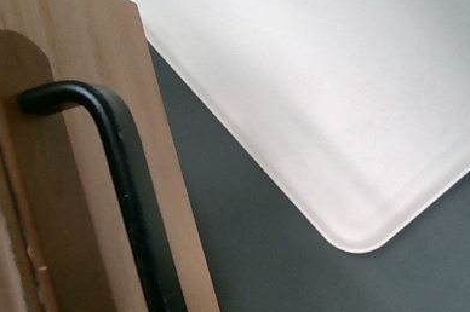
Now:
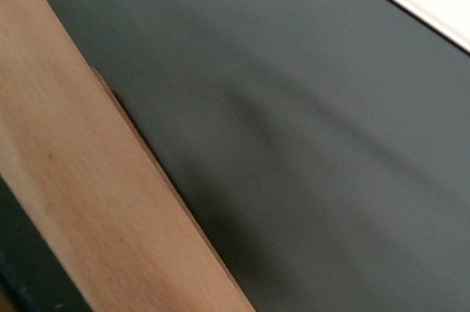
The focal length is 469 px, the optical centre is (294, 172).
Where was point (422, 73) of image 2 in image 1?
[231, 176]
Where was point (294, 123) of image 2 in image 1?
hidden
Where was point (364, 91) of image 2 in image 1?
[187, 181]
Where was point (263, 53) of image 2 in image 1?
hidden
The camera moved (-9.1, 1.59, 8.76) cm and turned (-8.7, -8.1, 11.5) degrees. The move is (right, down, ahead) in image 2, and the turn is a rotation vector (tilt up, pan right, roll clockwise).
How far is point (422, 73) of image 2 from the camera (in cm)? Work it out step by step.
Match in image 1: (231, 176)
Lens distortion: small
Without the rotation = (231, 176) rotated by (8.7, 8.1, -11.5) degrees = (292, 111)
Disparity in x = 292 − 422 = -130 px
Pixels from centre = 292 − 294 = -2 px
Depth = (focal length × move right − pixels from centre × move ahead) ÷ disparity = (469 × (-9.1) − (-2) × 8.76) ÷ (-130) = (-4267.9 − (-17.52)) ÷ (-130) = -4250.38 ÷ (-130) = 32.7 cm
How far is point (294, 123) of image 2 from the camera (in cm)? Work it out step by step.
Match in image 1: hidden, so can't triangulate
Estimated depth ≈ 36.9 cm
